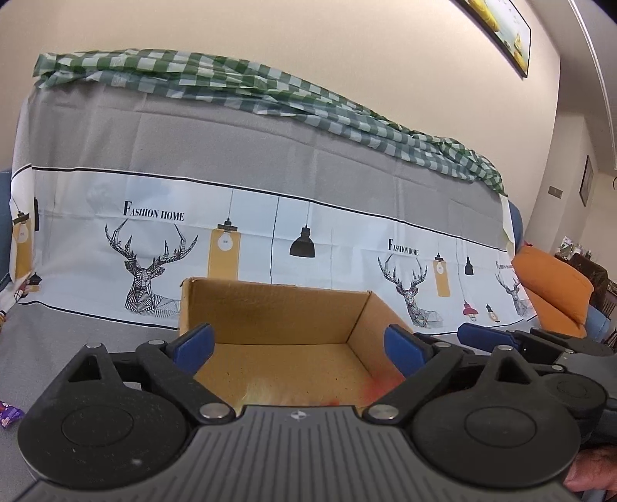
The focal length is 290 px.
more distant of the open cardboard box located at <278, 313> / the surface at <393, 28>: the surface at <393, 28>
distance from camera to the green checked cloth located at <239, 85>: 49.6 cm
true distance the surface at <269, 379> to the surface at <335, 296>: 14.8 cm
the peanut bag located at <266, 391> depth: 32.7 cm
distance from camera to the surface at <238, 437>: 5.2 cm
